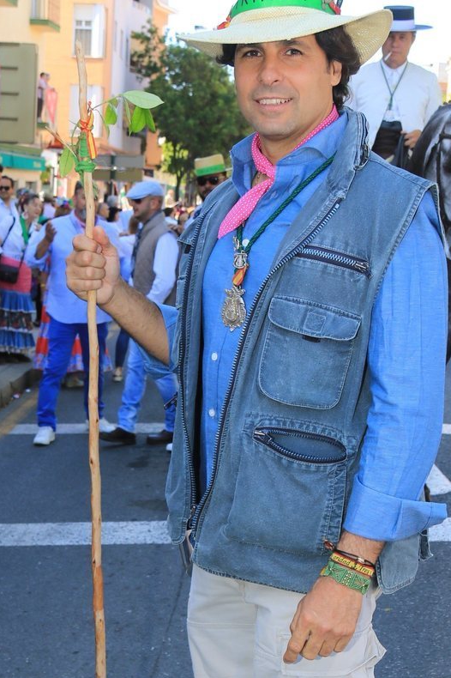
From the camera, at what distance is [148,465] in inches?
323

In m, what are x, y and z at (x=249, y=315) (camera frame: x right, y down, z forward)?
(0.05, -0.05, 2.39)

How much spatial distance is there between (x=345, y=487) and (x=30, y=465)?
19.6 feet

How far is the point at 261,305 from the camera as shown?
234cm

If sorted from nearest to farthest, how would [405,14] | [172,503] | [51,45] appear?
[172,503], [405,14], [51,45]

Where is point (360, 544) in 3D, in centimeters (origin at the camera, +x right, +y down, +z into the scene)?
(26, 40, 223)

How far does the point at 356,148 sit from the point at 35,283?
11.6 metres

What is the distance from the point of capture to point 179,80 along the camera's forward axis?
50.2m

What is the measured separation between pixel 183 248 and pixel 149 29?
5295 centimetres

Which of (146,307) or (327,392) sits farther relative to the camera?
(146,307)

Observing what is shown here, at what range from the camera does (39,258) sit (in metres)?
9.88

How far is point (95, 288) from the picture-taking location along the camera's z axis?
260 cm

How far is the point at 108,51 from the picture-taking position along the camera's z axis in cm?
4716

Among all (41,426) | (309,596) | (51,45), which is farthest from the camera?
(51,45)

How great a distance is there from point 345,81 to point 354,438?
2.63 feet

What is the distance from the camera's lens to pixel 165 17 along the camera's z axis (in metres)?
73.4

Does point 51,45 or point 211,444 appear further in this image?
point 51,45

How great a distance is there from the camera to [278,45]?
95.3 inches

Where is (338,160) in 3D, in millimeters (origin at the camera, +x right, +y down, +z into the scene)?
(228, -356, 2383)

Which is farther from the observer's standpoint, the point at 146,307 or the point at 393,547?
the point at 146,307

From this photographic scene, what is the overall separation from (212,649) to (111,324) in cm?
1082

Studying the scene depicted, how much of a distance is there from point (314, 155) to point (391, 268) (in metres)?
0.32

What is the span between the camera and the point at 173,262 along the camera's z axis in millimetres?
8830
